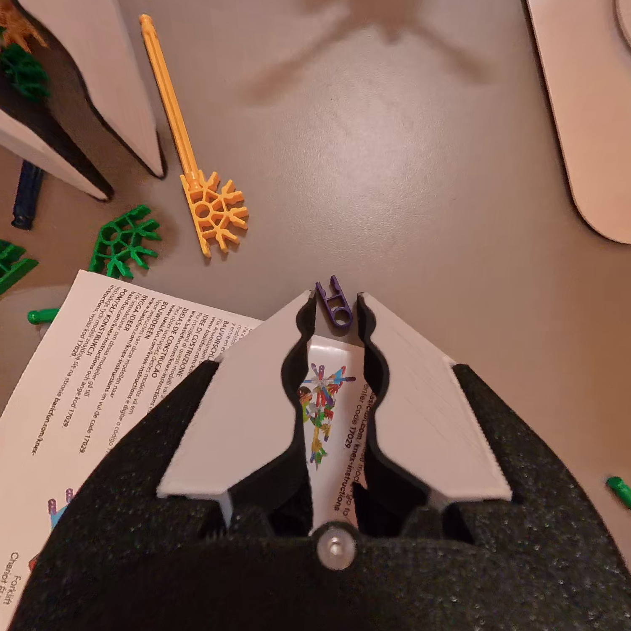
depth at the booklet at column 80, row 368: 0.134 meters.
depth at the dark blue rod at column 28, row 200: 0.158 meters.
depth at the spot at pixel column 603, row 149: 0.162 meters.
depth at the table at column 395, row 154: 0.166 meters.
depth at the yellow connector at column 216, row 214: 0.156 meters.
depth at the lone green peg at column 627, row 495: 0.137 meters.
